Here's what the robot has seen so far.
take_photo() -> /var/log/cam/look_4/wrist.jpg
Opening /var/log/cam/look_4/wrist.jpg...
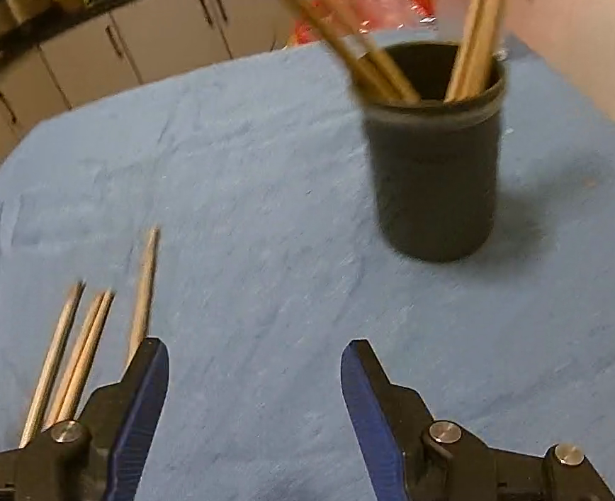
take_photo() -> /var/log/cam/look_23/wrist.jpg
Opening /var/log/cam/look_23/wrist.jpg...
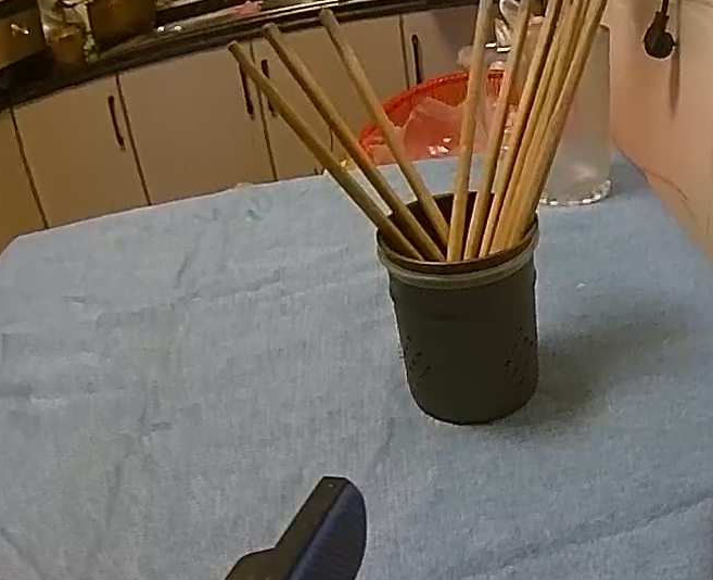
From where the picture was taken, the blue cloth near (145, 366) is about 45.6 cm away.
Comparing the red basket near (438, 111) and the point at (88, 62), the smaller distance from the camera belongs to the red basket near (438, 111).
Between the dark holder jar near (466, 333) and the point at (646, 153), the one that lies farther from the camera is the point at (646, 153).
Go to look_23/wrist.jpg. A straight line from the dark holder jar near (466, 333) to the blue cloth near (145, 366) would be 24.9 cm long.
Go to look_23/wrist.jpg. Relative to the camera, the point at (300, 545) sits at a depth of 9.6 cm.
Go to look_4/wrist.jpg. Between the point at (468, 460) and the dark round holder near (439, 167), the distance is 14.6 cm.
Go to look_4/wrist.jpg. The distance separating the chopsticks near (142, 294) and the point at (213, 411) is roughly 9.9 cm.
